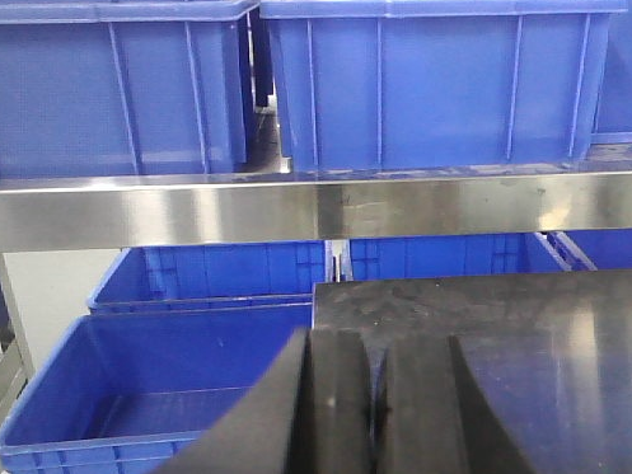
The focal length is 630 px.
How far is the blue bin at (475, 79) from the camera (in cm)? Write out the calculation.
Real size ~ 31.9 cm
Opposite edges: (275, 79), (599, 79)
Apparent size = 599 - 275 = 324 px
Distance = focal length * real size / apparent size = 630 * 31.9 / 324 = 62.0 cm
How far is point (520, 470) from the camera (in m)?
0.080
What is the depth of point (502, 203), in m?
0.616
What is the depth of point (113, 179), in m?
0.614
